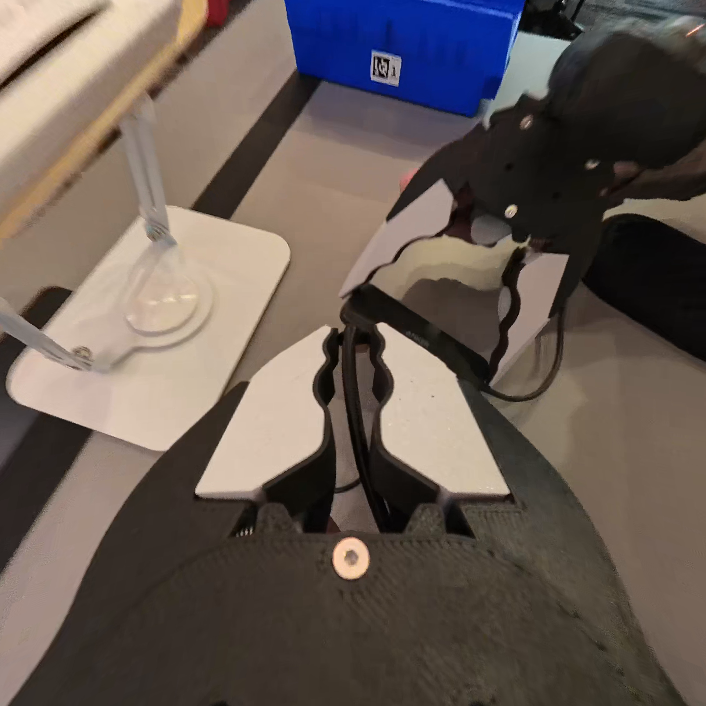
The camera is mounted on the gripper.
Depth estimate for the point at (x=500, y=334), please. Measure in centimetres.
The distance between the lens and the point at (x=500, y=334) is 21.3 centimeters.

Compute the depth of the hub at (x=450, y=343) in camera coordinates. Measure in centimetres.
The picture puts the hub at (x=450, y=343) at a depth of 22.8 centimeters.

What is the distance between the camera and the point at (x=320, y=376) in centimetres?
From the look of it, the point at (x=320, y=376) is 9.6 centimeters from the camera.

Give the depth of the point at (x=400, y=165) relative to the camera. Measure in centimetres.
From where the picture was taken, the point at (x=400, y=165) is about 36.9 centimeters away.

What's the distance to the blue bin at (x=401, y=38) from the camera position in centimetres?
From the lens, the blue bin at (x=401, y=38) is about 36.0 centimeters away.

How far off is the point at (x=10, y=231) from whoever took this picture in centimetres?
From the look of it, the point at (x=10, y=231) is 11.2 centimeters from the camera.

